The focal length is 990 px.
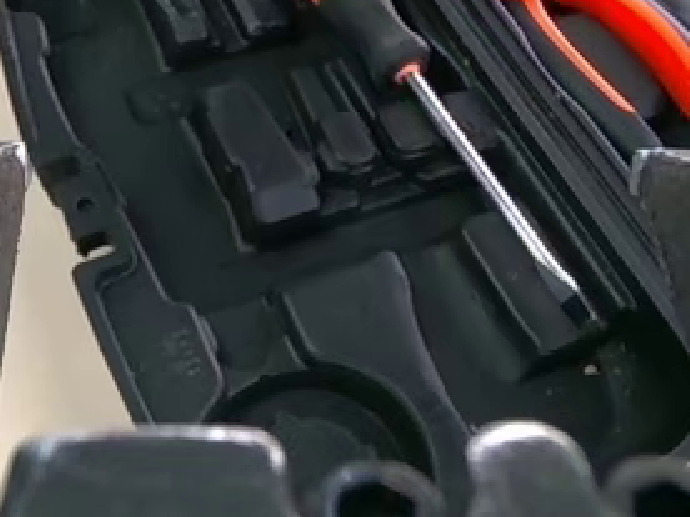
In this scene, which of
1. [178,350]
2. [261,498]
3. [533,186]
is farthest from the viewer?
[533,186]

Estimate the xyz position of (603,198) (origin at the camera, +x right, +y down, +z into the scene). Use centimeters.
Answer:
(7.1, -1.7, 27.9)

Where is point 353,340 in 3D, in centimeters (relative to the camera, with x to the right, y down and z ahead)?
(0.2, 2.0, 25.3)

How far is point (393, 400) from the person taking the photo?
245mm

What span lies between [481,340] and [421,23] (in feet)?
0.364

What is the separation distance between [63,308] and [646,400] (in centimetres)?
15.3

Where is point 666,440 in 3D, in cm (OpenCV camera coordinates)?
(7.6, 4.3, 24.9)

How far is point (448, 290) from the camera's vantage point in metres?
0.265

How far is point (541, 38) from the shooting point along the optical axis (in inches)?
12.04

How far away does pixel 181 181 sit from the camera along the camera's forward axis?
280 millimetres

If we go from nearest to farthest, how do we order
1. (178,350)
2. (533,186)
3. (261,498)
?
(261,498), (178,350), (533,186)

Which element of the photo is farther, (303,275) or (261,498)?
(303,275)

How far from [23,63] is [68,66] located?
0.062ft

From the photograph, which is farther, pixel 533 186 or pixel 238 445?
pixel 533 186

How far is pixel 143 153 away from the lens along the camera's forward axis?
0.283 meters

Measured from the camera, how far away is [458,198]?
285mm

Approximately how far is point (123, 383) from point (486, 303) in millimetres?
95

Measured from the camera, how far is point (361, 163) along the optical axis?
27.9 cm

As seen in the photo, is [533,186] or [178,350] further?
[533,186]

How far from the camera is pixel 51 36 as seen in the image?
30.1cm

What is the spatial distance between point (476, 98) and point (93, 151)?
0.114m

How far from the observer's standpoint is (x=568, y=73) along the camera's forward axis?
0.298 m

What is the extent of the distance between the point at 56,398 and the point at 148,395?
0.032 m
